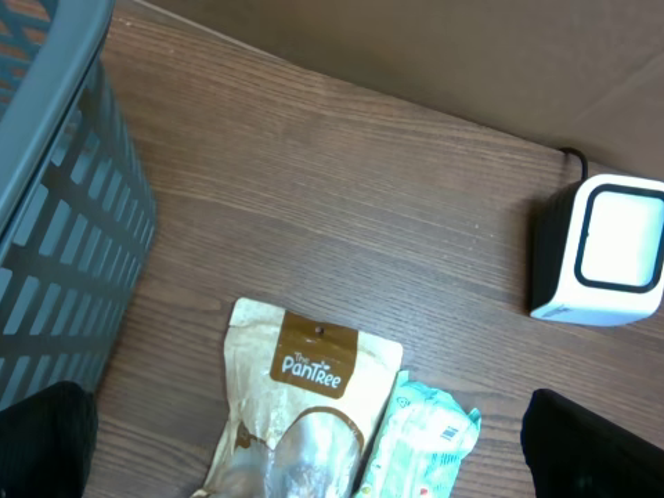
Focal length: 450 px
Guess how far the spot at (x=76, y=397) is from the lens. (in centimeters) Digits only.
9.0
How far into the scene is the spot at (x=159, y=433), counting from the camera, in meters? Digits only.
0.373
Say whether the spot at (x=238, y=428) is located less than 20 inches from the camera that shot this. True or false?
true
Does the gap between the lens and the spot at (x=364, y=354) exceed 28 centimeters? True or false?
true
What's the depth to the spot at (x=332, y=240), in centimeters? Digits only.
42.9
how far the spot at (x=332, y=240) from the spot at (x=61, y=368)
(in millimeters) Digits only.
248
